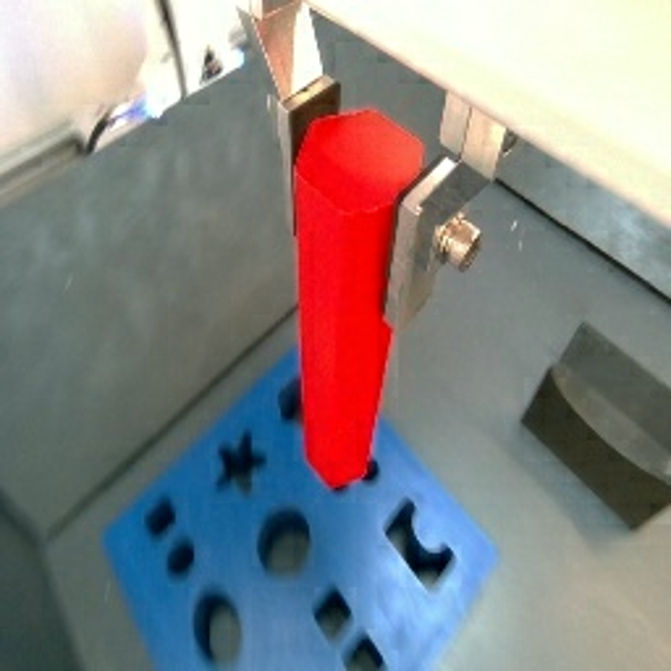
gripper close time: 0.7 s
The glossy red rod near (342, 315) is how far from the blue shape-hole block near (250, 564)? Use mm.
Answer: 240
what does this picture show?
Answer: a metal gripper holds a red six-sided peg over a blue board with shaped holes, with a dark curved block off to the right.
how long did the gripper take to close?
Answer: it took 0.7 s to close.
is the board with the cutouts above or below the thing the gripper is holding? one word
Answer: below
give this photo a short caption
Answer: gripper holding a red hexagonal peg
